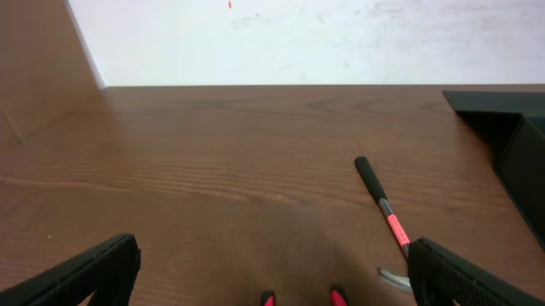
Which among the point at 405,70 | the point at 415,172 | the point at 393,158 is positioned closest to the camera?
the point at 415,172

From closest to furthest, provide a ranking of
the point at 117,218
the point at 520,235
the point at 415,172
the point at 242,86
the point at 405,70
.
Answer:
the point at 520,235
the point at 117,218
the point at 415,172
the point at 405,70
the point at 242,86

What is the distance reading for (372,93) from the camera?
0.54m

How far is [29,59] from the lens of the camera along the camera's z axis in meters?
0.51

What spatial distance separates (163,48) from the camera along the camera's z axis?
1.983ft

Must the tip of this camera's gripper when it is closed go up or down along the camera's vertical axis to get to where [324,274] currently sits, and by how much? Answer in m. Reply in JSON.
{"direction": "down", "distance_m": 0.078}

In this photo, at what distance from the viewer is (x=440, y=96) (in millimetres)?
506

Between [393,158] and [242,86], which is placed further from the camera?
[242,86]

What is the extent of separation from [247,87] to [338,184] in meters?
0.36

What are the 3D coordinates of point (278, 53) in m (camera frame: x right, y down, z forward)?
(0.007, -0.203, 0.563)

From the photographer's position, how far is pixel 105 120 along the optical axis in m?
0.55

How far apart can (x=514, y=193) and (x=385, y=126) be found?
18.9cm

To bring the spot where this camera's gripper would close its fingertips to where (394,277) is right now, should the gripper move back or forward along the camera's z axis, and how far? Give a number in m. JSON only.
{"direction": "forward", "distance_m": 0.149}

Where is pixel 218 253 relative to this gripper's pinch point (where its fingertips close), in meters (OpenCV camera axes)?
(-0.056, 0.069, 0.187)

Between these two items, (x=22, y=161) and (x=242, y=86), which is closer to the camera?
(x=22, y=161)

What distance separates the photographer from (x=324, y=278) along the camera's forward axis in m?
0.25

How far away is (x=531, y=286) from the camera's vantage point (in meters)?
0.23

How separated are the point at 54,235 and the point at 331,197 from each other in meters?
0.33

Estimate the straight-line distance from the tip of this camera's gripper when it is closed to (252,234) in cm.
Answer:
21.1

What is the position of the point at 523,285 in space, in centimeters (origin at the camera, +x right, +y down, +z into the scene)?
(21.2, 11.2, 23.4)

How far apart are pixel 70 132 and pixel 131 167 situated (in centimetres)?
20.8

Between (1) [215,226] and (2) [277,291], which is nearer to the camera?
(2) [277,291]

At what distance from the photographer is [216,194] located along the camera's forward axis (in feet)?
1.15

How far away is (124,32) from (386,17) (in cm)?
53.9

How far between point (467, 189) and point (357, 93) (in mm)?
278

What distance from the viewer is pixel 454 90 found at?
51.6 cm

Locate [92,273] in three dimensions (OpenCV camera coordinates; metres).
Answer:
(-0.048, 0.032, 0.072)
